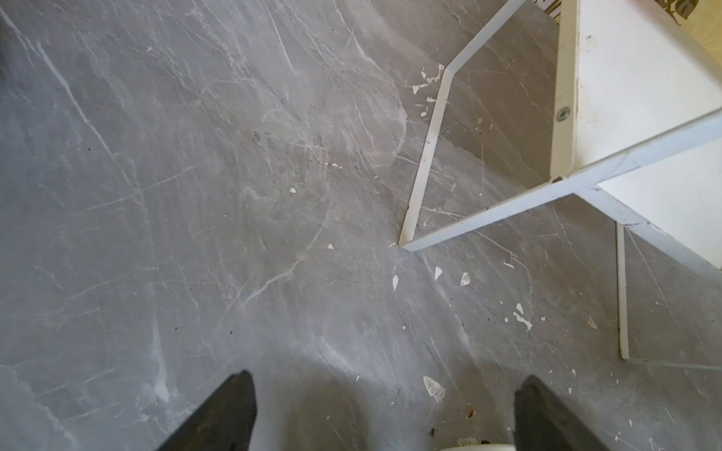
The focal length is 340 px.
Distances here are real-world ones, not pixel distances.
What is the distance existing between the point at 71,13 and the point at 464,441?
403mm

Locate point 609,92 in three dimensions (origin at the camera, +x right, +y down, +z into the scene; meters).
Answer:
(0.136, -0.068, 0.177)

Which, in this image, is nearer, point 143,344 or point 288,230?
point 143,344

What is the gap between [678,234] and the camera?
0.169 meters

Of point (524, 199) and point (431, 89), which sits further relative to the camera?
point (431, 89)

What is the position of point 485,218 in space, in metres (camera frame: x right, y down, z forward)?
(0.074, -0.004, 0.201)

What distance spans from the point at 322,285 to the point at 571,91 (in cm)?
19.4

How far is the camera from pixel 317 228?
0.266m

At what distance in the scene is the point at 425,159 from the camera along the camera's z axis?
323 mm

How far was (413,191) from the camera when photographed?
0.308 m

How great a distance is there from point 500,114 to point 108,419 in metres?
0.414

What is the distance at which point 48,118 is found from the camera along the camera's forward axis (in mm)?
216

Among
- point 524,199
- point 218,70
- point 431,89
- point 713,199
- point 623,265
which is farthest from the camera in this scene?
point 623,265

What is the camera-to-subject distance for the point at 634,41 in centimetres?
20.8

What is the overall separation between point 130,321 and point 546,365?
334 mm

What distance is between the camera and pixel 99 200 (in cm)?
21.7

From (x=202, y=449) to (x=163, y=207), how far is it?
0.190 meters

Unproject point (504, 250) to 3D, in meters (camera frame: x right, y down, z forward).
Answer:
(0.142, 0.022, 0.336)

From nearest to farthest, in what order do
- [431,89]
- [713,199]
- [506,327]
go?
1. [713,199]
2. [506,327]
3. [431,89]

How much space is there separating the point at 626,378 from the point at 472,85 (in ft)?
1.108

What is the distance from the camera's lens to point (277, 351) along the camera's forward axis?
23.6 centimetres

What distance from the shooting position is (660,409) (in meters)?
0.369

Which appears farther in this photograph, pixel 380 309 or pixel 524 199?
pixel 380 309
